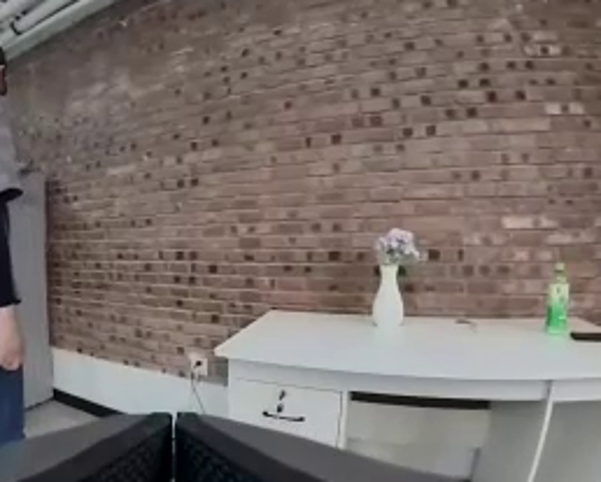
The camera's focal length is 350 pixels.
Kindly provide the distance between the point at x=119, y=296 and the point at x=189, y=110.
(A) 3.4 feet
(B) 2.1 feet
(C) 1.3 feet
(A) 3.4 feet
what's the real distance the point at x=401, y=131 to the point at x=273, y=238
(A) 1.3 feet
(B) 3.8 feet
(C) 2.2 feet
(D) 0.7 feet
(C) 2.2 feet
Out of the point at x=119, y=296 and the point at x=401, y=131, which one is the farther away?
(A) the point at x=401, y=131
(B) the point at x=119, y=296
(B) the point at x=119, y=296
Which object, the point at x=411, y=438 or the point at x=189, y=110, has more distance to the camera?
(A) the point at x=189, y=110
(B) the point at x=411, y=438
(A) the point at x=189, y=110
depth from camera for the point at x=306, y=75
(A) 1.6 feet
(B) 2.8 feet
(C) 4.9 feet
(C) 4.9 feet
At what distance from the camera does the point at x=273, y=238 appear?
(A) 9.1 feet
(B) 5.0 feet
(B) 5.0 feet
